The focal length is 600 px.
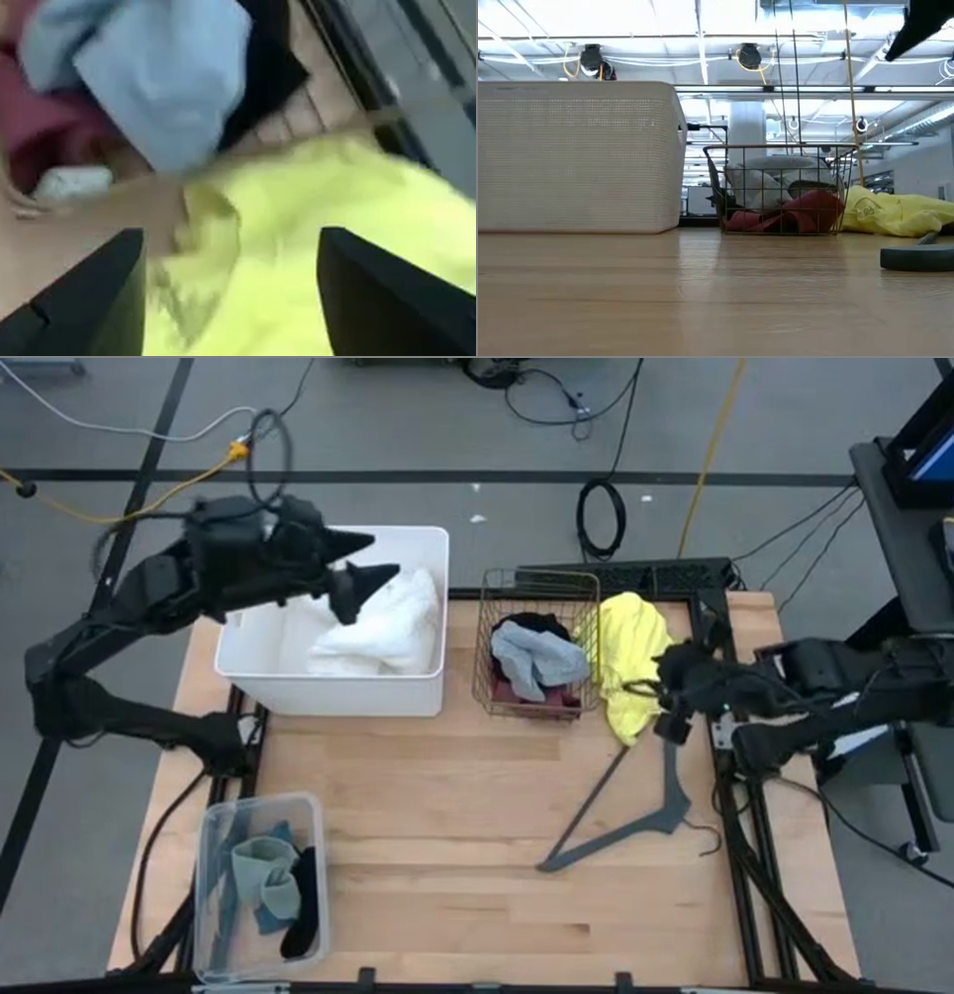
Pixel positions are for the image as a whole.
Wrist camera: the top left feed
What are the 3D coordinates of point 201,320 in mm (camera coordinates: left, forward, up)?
(20, 318, -75)

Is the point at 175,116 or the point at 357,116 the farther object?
the point at 357,116

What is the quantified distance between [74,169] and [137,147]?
33 millimetres

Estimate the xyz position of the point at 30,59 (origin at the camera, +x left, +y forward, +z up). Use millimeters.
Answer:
(116, 319, 66)

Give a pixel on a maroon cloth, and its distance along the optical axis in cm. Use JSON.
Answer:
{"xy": [33, 110], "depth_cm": 30.8}

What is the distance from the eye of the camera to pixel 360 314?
88 millimetres

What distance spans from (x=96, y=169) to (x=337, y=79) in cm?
25.2

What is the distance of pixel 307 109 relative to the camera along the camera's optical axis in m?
0.47

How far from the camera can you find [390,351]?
8.0cm

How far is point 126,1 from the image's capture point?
1.058 ft

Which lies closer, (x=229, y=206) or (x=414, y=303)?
(x=414, y=303)

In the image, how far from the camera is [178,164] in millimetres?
302

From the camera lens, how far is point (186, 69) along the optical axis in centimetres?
28.6

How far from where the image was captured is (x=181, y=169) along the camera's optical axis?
306mm

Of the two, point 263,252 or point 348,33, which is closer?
point 263,252

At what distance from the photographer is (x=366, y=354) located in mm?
87

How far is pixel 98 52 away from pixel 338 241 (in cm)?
24.0

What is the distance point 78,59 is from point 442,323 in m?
0.27
